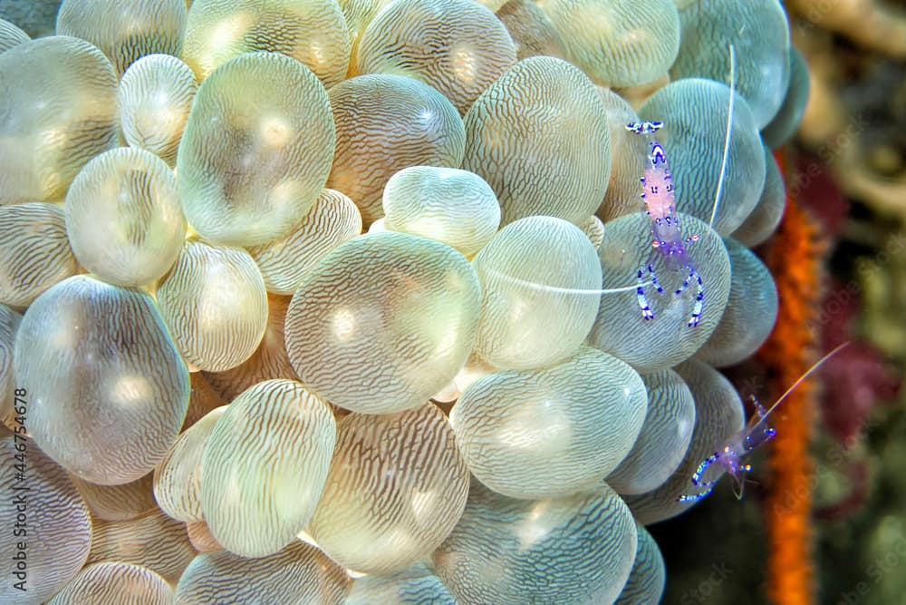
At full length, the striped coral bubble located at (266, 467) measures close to 17 millimeters.
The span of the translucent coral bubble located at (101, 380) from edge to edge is 20 millimeters.
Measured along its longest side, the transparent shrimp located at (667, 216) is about 31 millimeters.
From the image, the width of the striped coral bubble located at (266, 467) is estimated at 11 millimeters.
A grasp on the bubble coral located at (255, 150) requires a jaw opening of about 19 millimeters.
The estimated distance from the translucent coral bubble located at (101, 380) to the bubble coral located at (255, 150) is 26 millimeters.
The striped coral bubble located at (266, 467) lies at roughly 86 millimeters from the camera.
